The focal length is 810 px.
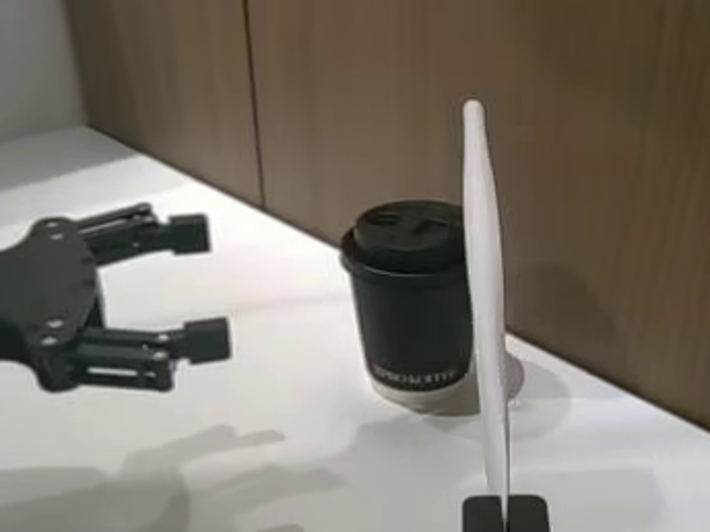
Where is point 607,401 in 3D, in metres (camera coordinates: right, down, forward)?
(0.156, 0.083, 0.483)

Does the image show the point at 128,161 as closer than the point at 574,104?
No

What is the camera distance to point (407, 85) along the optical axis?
21.92 inches

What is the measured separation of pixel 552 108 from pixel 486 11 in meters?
0.071

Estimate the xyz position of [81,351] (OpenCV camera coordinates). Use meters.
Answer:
(-0.107, 0.034, 0.331)

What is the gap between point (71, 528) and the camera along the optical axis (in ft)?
1.340

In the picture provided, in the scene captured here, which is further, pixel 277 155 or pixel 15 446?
pixel 277 155

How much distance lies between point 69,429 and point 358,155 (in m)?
0.280

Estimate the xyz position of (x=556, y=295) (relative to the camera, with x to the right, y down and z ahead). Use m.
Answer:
(0.129, 0.019, 0.512)

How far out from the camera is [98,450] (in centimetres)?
46.1

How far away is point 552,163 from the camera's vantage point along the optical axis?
0.482 m

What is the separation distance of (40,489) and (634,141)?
366 millimetres

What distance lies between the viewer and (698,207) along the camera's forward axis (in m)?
0.414

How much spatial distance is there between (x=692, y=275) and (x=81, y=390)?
36.8 centimetres

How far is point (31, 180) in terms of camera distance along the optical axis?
33.23 inches

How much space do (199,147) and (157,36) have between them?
0.345 feet

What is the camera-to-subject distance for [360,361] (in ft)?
1.750

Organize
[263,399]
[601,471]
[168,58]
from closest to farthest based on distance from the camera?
[601,471] < [263,399] < [168,58]

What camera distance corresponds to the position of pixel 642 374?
477 millimetres

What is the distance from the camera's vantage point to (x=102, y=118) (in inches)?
37.18

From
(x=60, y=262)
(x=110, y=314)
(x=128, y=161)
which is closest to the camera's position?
(x=60, y=262)

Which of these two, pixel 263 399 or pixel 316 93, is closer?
pixel 263 399
